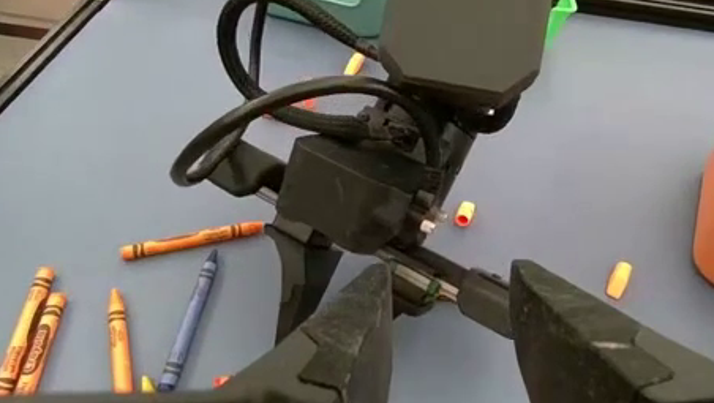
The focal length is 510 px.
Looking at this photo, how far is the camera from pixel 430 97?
0.641ft

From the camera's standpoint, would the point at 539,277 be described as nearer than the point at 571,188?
Yes

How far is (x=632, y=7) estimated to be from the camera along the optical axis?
54.9cm

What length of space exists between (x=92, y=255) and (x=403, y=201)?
0.773 ft

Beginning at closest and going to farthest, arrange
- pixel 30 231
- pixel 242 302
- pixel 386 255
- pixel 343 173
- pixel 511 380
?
pixel 343 173
pixel 386 255
pixel 511 380
pixel 242 302
pixel 30 231

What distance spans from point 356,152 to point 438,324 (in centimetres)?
14.2

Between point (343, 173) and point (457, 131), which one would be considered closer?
point (343, 173)

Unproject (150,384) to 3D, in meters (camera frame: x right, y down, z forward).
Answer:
(-0.109, 0.097, 0.281)

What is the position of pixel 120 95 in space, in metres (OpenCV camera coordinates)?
(-0.193, -0.087, 0.441)

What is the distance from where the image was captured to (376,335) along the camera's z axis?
0.081 meters

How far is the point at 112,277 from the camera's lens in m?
0.328

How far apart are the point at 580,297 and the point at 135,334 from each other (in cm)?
28.2

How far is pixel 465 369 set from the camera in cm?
29.2

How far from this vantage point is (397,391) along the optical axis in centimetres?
28.3

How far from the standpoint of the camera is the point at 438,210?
271 mm

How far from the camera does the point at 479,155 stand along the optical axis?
0.405 metres

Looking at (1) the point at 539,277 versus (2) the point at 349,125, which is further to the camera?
(2) the point at 349,125

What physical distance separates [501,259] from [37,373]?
10.88 inches

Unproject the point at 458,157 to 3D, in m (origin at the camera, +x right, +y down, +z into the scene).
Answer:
(0.051, -0.022, 0.256)

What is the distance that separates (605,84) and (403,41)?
0.373 meters

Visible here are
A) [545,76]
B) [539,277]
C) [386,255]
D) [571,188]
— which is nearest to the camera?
[539,277]

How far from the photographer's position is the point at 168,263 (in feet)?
1.100

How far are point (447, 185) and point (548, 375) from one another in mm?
185
